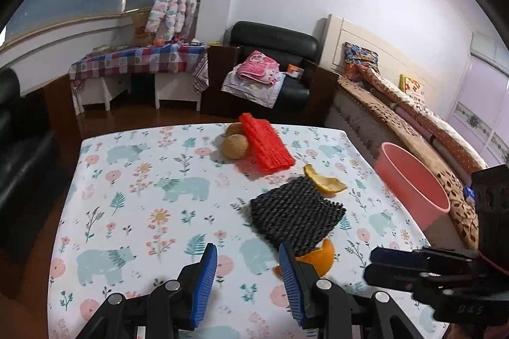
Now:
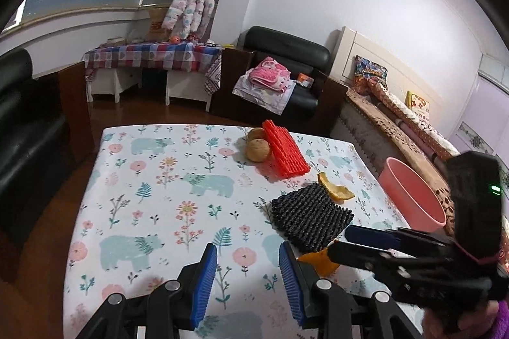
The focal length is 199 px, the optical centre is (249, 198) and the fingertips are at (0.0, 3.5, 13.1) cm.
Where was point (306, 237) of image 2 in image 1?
[290, 240]
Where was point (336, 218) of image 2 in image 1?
[325, 214]
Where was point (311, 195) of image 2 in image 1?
[295, 190]
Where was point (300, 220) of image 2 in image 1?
[283, 220]
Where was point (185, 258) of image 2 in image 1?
[157, 269]
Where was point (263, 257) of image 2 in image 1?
[241, 264]
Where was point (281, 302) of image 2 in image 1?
[261, 314]
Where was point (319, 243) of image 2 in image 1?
[304, 245]
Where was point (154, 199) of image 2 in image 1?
[128, 209]
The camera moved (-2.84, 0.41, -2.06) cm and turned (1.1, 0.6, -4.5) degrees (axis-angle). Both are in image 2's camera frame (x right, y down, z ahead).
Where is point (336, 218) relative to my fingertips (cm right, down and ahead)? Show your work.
Same point in image 1: (325, 214)
Lens distortion: too large to triangulate
Depth by eye ~ 23.5 cm
Right of the camera ~ 11.1 cm
Down from the camera ~ 2.5 cm
From the fingertips = (right, down, depth) - fingertips = (11.1, 2.5, 23.5) - (0.0, 3.5, 13.1) = (11.1, -1.0, 10.4) cm
Between the fingers? no
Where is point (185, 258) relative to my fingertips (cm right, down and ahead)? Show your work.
Same point in image 1: (157, 269)
Lens distortion: too large to triangulate
Depth by eye ~ 17.3 cm
Right of the camera ~ -6.0 cm
Down from the camera ~ 5.6 cm
From the fingertips = (right, down, depth) - fingertips = (-6.0, 5.6, 17.3) - (0.0, 3.5, 13.1) = (-6.0, 2.1, 4.2) cm
Between the fingers? no
